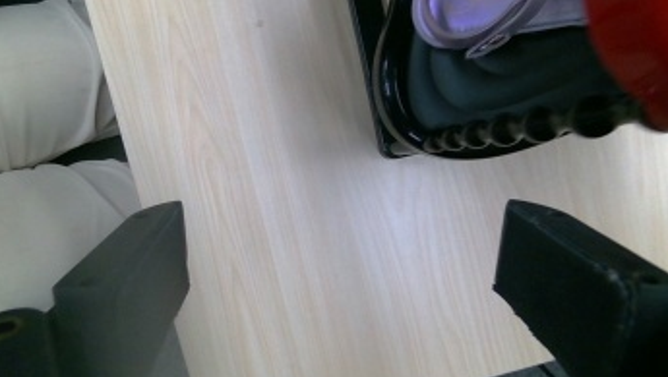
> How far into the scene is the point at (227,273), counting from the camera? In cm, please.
approx. 39.9 cm
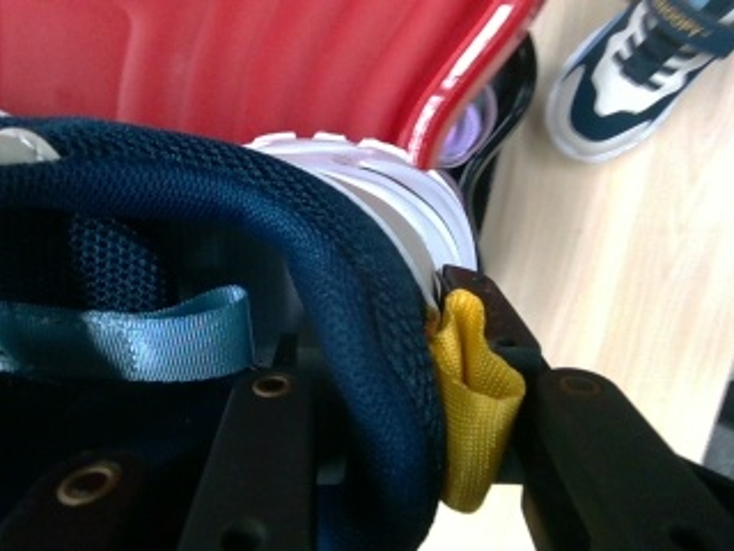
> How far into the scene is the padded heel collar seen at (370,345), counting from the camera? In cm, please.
approx. 7.5 cm
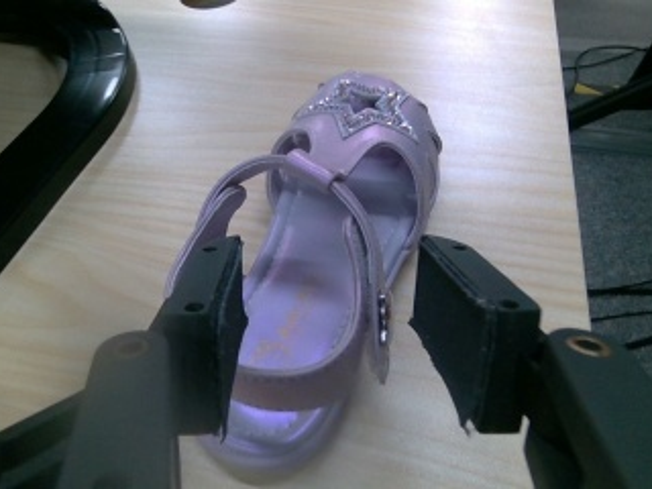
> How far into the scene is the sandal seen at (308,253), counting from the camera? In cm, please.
approx. 17.1 cm
